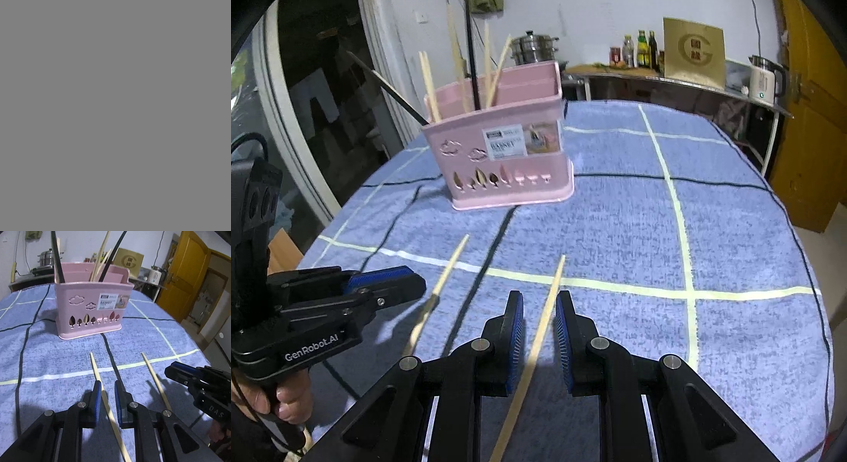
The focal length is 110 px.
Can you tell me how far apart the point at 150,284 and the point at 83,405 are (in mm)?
1728

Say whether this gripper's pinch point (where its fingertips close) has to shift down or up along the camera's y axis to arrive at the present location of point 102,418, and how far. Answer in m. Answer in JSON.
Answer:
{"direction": "down", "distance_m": 0.048}

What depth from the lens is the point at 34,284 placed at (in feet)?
2.684

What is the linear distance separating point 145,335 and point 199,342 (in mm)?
2674

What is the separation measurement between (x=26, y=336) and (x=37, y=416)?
0.527 ft

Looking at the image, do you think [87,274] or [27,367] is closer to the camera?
[27,367]

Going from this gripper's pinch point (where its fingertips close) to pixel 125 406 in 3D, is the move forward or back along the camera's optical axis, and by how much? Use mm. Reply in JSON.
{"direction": "back", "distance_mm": 53}

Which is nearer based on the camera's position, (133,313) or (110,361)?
(110,361)

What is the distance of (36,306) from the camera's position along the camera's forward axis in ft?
0.852

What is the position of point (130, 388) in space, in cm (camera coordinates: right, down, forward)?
(2.4, 6.4, 15.9)

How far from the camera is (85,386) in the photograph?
0.471ft

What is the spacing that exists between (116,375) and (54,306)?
0.879 ft

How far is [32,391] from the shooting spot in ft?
0.365

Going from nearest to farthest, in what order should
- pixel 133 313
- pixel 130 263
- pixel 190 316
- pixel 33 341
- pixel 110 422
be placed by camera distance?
pixel 110 422 → pixel 33 341 → pixel 133 313 → pixel 130 263 → pixel 190 316

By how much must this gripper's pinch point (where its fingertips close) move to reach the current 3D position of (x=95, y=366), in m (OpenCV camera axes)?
(-0.025, -0.013, 0.042)

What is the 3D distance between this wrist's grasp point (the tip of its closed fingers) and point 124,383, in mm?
44

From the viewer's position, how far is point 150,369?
0.632 feet

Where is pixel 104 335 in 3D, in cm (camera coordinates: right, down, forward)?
(-2.3, -2.3, 22.6)

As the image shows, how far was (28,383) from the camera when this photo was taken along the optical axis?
0.381ft

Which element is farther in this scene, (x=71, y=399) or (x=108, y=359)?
(x=108, y=359)

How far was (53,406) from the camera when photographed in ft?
0.361

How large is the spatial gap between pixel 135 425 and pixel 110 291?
19.0 cm

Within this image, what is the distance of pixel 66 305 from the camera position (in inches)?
6.01

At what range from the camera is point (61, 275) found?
4.49 inches

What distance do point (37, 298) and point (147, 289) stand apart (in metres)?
1.591

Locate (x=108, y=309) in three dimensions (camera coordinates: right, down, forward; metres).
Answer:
(-0.014, -0.071, 0.204)

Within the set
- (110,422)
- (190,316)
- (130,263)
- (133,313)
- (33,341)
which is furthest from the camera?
(190,316)
